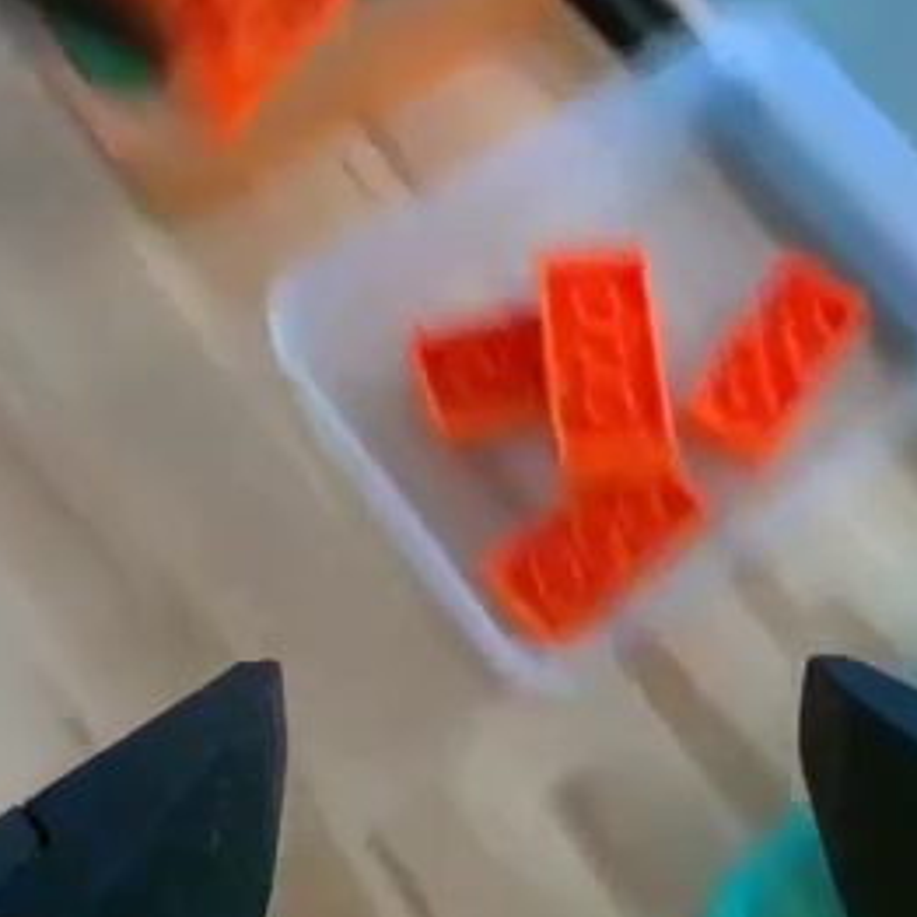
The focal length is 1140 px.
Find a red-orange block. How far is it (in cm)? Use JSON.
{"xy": [789, 344], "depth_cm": 35.6}
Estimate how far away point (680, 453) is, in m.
0.36
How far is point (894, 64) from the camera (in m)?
1.53
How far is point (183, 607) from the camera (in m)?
0.33
